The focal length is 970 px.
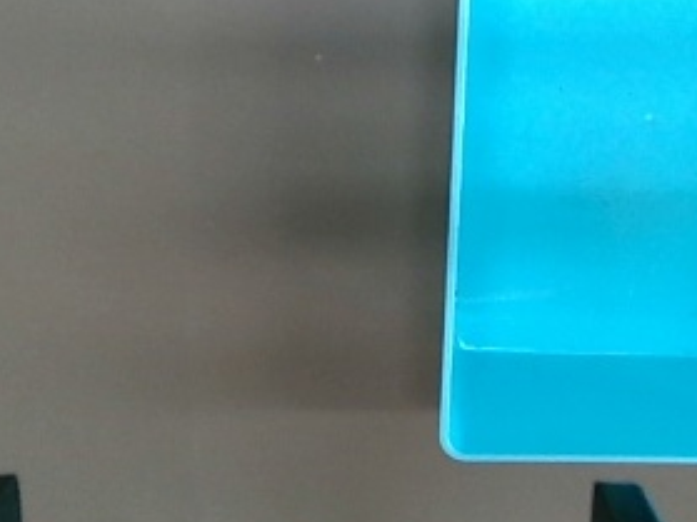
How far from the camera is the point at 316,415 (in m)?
0.630

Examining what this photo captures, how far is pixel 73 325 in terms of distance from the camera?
0.611 m

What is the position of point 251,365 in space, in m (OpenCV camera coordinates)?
(-0.060, 0.064, 0.618)

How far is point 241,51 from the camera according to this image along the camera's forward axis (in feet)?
1.765

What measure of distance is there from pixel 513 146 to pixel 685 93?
0.335 feet

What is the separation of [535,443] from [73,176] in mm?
303

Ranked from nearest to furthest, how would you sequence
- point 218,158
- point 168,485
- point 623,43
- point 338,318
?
point 623,43
point 218,158
point 338,318
point 168,485

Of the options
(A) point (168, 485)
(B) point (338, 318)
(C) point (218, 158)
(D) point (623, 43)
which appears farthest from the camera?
(A) point (168, 485)

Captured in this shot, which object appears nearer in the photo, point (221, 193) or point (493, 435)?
point (493, 435)

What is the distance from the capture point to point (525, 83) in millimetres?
540

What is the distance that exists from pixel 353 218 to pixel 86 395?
8.22 inches

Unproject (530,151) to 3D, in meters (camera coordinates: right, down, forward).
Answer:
(0.106, -0.064, 0.556)

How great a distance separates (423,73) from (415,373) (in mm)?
191

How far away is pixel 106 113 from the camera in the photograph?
0.556m

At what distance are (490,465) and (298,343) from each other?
0.150 meters

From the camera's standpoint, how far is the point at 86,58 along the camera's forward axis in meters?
0.544

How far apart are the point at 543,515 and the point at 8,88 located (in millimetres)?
430

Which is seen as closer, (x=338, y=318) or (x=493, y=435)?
(x=493, y=435)

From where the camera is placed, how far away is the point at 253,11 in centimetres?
52.9

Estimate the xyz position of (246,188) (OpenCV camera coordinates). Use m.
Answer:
(-0.060, -0.044, 0.571)

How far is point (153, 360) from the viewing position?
0.619 meters

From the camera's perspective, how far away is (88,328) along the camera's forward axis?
24.07 inches

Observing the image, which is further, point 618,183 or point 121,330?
point 121,330
